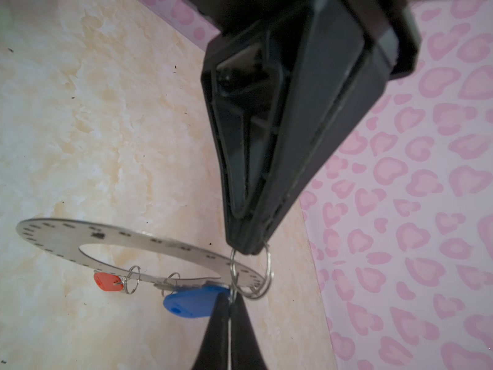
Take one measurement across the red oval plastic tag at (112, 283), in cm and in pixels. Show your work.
True size: about 3.4 cm
Edges: (94, 279), (123, 286)
Size in the image = sqrt((123 - 94)^2 + (286 - 279)^2) = 30 px
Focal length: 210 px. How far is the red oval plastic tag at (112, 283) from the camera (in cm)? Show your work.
Distance from the camera = focal length * true size / size in the image = 210 * 3.4 / 30 = 23.8 cm
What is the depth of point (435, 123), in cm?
49.6
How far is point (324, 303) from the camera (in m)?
0.59
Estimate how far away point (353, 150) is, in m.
0.61
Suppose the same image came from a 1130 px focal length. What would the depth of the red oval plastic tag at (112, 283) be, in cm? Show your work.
Distance from the camera = focal length * true size / size in the image = 1130 * 3.4 / 30 = 128.1 cm
